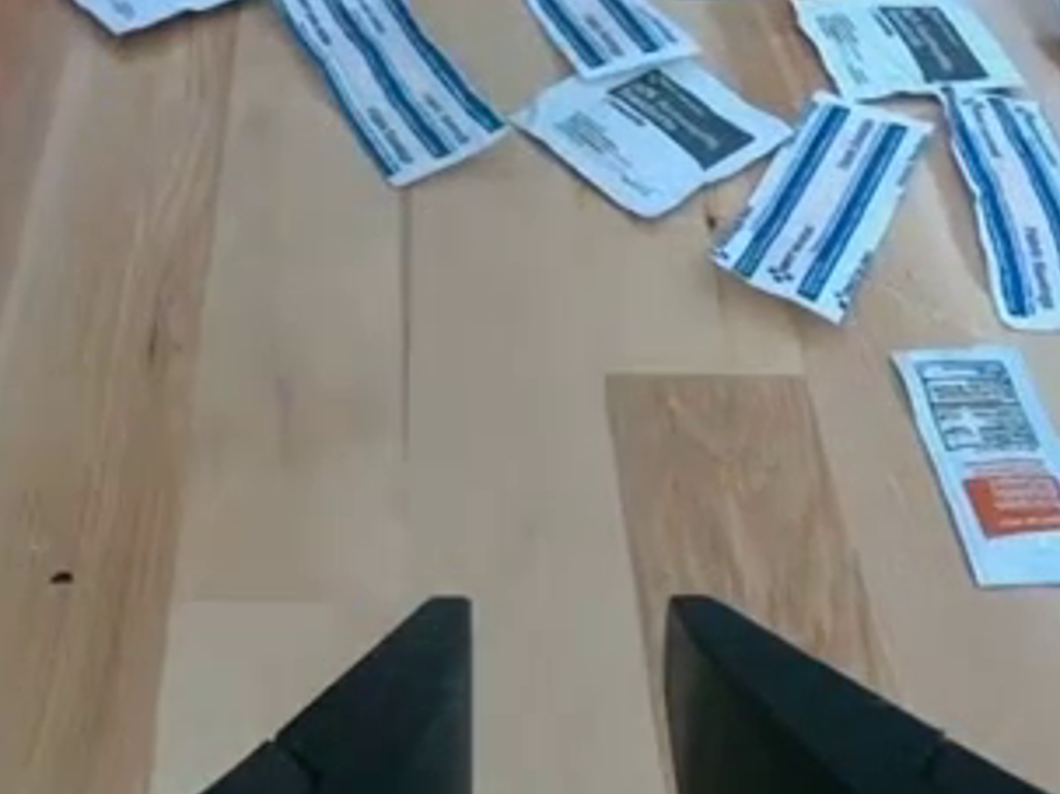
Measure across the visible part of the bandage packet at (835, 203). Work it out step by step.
Actual size ≈ 3.4 cm
Opposite edges: (768, 171), (888, 228)
Size in the image = √((888 - 768)² + (228 - 171)²) = 133 px
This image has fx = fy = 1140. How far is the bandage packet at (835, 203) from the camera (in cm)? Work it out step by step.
Distance from the camera = focal length × actual size / size in the image = 1140 × 3.4 / 133 = 29.1 cm
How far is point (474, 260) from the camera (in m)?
0.269
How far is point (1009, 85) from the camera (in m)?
0.323
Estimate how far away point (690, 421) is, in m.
0.246
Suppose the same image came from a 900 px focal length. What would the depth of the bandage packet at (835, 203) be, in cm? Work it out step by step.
Distance from the camera = focal length × actual size / size in the image = 900 × 3.4 / 133 = 23.0 cm
